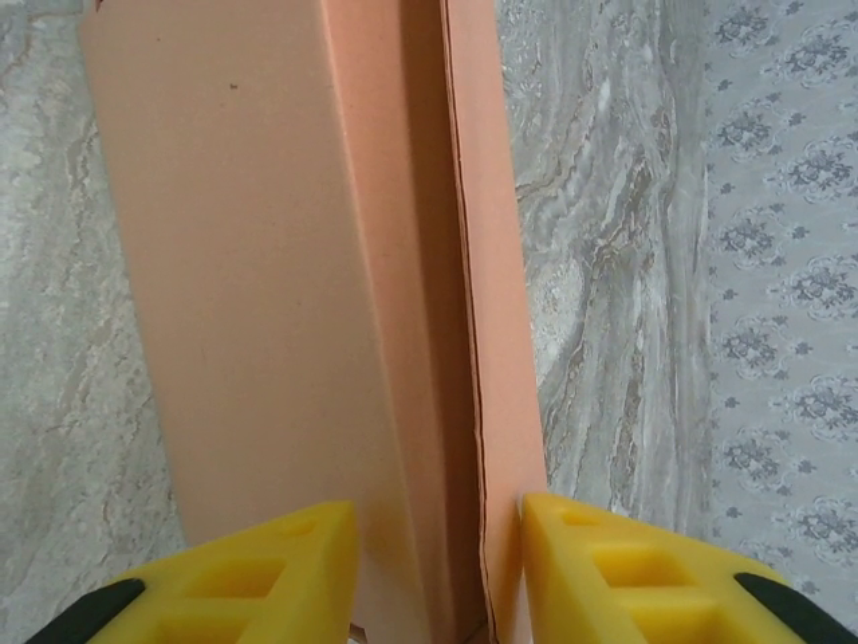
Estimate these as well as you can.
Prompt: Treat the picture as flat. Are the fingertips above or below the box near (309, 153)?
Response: Below

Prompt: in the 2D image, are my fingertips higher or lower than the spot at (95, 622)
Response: Higher

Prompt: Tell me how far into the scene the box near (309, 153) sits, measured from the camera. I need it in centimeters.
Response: 8.5 cm

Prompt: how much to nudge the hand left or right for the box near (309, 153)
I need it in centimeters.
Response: Left: 2.1 cm

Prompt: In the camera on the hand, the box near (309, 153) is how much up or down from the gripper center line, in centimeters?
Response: Up: 6.0 cm

